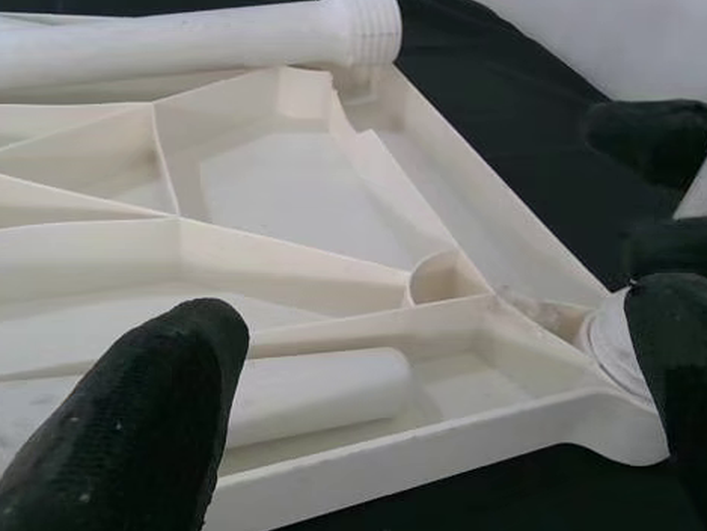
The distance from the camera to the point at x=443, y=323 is 10 inches.
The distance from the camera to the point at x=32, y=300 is 9 inches.
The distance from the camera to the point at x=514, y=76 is 21 inches.
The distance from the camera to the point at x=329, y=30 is 15 inches.
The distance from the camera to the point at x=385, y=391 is 8 inches.
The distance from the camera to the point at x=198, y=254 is 10 inches.
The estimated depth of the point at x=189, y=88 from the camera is 14 inches.
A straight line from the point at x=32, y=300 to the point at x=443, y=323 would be 6 inches long.
